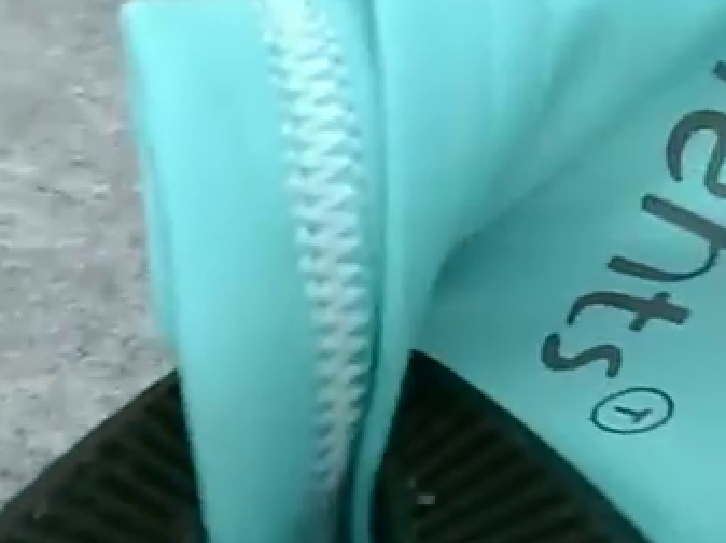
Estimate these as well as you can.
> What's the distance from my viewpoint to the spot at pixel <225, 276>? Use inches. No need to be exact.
4 inches.
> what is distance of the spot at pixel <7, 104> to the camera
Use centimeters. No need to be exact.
13 centimeters.
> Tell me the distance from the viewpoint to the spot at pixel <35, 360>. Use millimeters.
155 millimeters.
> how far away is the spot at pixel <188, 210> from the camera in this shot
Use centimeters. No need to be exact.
9 centimeters.
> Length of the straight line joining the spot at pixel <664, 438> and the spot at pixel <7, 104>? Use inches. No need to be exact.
4 inches.
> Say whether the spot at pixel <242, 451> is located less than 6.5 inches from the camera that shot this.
Yes.
